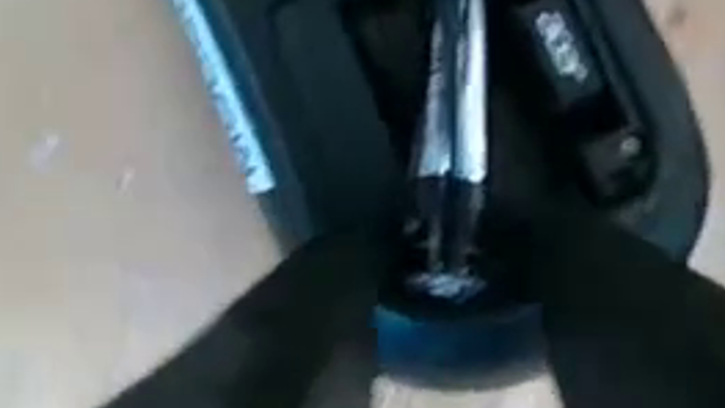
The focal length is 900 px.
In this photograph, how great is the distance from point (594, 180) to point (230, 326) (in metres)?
0.059

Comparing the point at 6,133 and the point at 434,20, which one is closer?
the point at 434,20

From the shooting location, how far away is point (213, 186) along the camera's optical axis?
142mm

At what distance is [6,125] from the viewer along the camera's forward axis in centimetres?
13.1

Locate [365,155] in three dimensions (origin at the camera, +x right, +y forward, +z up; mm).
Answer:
(0, 113, 6)

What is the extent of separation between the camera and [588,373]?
86 millimetres

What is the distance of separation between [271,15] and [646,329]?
2.42 inches

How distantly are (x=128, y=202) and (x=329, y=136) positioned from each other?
0.041 m

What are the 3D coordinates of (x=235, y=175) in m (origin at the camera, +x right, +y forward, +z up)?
(-0.020, 0.142, 0.005)

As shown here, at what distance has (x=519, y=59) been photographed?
11.5 cm

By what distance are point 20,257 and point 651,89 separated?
0.094 metres

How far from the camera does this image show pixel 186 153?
5.49 inches

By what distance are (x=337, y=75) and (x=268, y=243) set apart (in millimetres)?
42

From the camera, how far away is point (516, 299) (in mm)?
108

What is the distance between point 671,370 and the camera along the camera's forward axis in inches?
2.69

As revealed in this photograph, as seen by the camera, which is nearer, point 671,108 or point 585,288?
point 585,288

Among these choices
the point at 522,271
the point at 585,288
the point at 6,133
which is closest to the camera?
the point at 585,288

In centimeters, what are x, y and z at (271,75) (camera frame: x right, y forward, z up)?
(-1.2, 11.3, 1.6)

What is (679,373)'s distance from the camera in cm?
6.7

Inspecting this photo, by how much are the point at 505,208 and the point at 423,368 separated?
0.022 metres

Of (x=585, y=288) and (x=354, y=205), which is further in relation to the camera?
(x=354, y=205)

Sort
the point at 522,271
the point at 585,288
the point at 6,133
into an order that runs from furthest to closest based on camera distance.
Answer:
1. the point at 6,133
2. the point at 522,271
3. the point at 585,288

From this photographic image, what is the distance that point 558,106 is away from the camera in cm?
11.4
